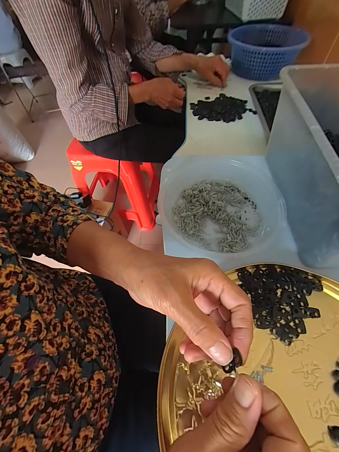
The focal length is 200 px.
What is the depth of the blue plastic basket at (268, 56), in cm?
78.2
